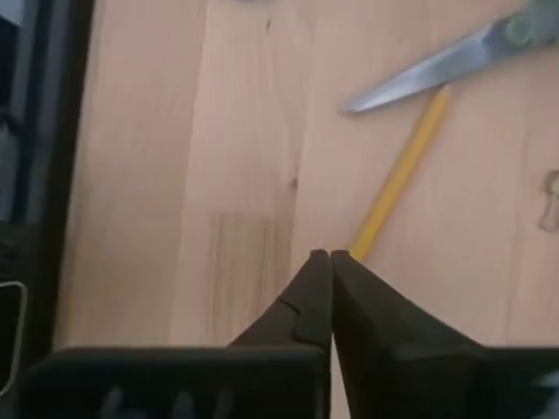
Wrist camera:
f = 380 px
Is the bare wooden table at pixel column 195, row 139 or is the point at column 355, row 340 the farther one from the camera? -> The bare wooden table at pixel column 195, row 139.
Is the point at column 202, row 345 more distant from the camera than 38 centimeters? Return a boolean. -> False
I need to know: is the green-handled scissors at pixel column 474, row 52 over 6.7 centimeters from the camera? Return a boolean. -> True
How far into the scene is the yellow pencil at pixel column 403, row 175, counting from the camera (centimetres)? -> Approx. 15.2 centimeters.
